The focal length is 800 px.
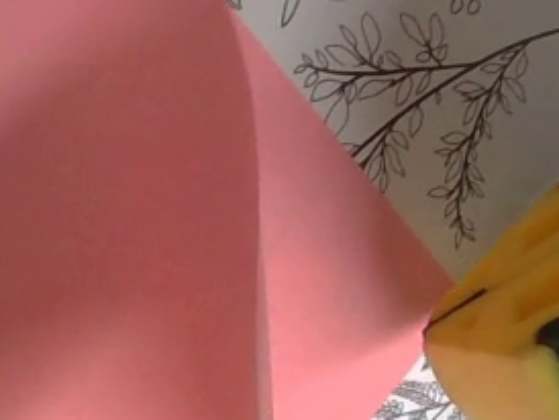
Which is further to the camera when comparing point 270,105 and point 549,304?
point 270,105

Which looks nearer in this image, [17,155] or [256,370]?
[17,155]

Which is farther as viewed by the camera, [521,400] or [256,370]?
[256,370]

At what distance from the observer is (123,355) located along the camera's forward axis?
0.13 m

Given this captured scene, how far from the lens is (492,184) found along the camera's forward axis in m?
0.17

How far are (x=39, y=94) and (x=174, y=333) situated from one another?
46 millimetres

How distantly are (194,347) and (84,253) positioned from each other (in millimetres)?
26

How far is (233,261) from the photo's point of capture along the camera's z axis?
0.464 ft

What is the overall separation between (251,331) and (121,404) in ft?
0.09

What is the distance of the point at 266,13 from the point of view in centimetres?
14.0

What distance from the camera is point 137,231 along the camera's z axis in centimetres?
13.3

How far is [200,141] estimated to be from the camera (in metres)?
0.14

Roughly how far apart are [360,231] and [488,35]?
4.9cm

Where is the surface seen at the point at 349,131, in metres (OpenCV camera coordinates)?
(0.013, -0.015, 0.150)

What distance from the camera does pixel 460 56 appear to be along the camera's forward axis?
6.30 inches

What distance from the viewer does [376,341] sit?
15.7 cm

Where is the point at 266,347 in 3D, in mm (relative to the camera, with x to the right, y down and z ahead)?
(-3, 25, 146)

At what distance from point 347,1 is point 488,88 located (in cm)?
3.7

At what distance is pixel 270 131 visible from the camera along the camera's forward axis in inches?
5.62

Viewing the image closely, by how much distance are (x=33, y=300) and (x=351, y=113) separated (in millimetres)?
67

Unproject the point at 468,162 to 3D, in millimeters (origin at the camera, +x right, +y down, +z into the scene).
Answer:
(38, -10, 163)
